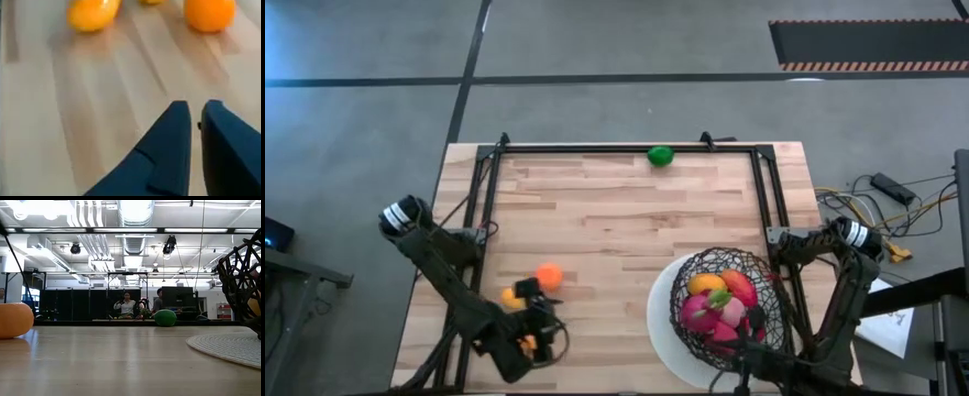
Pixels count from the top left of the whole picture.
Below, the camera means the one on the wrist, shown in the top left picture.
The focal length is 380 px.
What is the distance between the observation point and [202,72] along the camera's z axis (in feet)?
1.606

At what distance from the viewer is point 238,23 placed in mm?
578

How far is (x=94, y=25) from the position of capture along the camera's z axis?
530 mm

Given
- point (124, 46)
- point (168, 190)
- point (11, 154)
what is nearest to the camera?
point (168, 190)

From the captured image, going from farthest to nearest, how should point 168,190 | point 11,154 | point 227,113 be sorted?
point 11,154 → point 227,113 → point 168,190

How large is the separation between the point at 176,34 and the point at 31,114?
24.0 centimetres

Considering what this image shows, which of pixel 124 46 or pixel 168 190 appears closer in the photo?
pixel 168 190

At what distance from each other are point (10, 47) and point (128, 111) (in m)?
0.197

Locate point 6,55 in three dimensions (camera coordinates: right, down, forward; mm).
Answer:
(-159, -56, 507)

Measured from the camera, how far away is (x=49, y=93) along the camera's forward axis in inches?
17.94

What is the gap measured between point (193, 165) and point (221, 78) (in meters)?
0.144

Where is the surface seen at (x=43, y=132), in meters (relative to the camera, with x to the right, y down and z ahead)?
(-0.089, 0.035, 0.413)

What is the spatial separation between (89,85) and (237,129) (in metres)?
0.390

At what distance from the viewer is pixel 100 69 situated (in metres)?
0.490

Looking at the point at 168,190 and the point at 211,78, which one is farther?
the point at 211,78

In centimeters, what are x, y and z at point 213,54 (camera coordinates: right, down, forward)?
(11.6, -6.1, 51.8)

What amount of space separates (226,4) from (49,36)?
10.05 inches

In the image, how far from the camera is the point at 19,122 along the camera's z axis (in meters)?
0.422

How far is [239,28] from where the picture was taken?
0.567 meters

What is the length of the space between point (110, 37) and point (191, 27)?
126 mm

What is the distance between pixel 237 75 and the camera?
48.6 cm

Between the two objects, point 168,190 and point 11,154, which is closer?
point 168,190

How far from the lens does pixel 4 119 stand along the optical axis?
1.394 ft
